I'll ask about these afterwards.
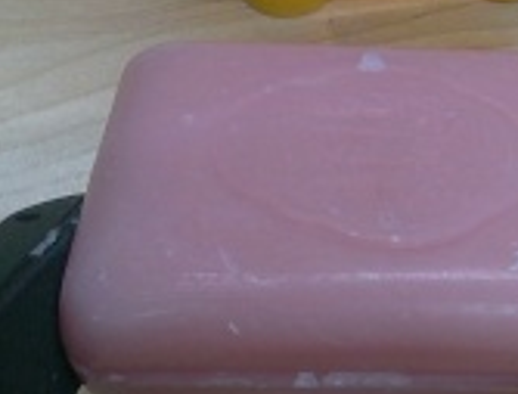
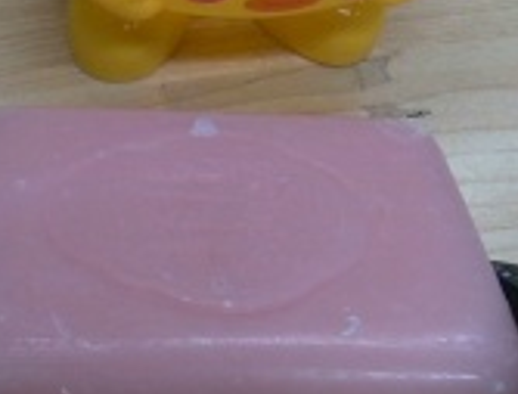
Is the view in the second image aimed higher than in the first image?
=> Yes
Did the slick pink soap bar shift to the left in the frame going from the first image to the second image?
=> Yes
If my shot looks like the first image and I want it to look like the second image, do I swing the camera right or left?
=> Right
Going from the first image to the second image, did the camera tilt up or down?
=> Up
